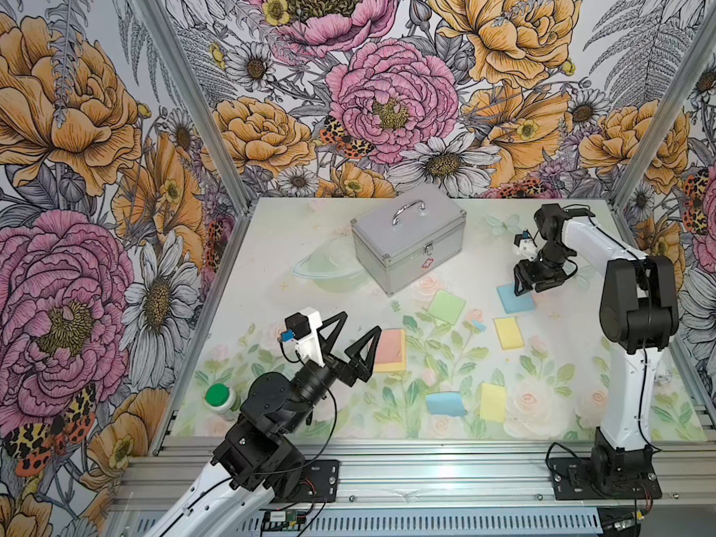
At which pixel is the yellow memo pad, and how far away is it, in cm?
(493, 405), 85.1 cm
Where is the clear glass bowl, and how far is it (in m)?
(337, 267), 1.080 m
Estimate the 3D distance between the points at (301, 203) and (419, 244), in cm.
50.2
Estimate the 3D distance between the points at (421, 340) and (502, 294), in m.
0.24
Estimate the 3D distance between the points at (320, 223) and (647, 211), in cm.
96.1
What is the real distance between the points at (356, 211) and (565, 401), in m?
0.77
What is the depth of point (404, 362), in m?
0.90
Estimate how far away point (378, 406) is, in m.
0.85
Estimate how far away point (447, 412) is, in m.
0.83
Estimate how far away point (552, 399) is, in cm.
85.9
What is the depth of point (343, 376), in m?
0.63
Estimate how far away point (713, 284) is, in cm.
89.0
